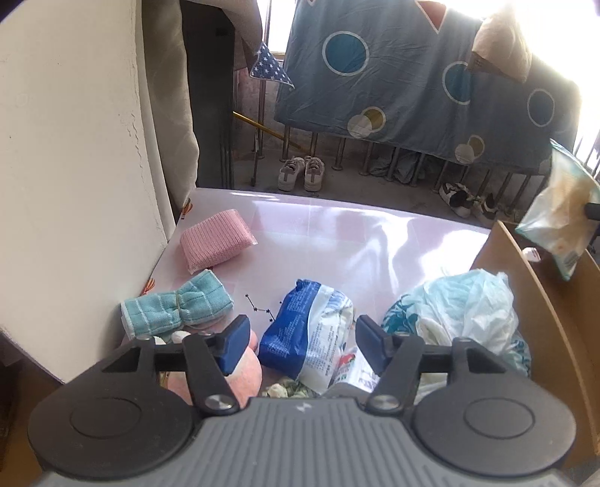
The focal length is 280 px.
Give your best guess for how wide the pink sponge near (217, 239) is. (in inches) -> 4.2 in
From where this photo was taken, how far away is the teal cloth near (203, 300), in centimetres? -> 32.5 cm
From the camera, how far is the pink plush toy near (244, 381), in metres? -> 0.235 m
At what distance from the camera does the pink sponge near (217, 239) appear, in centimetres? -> 40.7 cm
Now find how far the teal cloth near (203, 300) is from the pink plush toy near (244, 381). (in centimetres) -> 12.8 cm
